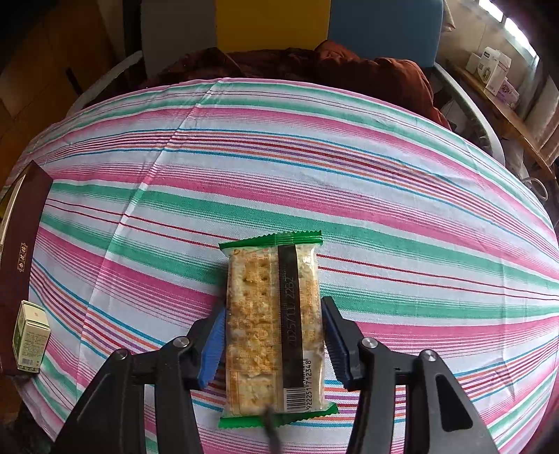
1. How far into the scene is point (230, 338), counting from the camera?
(1) 15.6 centimeters
(2) 5.9 centimeters
(3) 3.6 centimeters
(4) 9.6 centimeters
4
2. Give me the range from the camera to point (134, 200).
(1) 15.1 centimeters
(2) 3.7 centimeters
(3) 9.5 centimeters
(4) 6.0 centimeters
1
3. how about point (241, 370), is it farther than 13 centimeters from the camera
(1) No
(2) Yes
1
4. the camera and point (198, 309) more than 6 centimeters apart?
(1) Yes
(2) No
1
